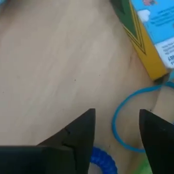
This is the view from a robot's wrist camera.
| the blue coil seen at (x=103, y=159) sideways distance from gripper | Left 0.012 m |
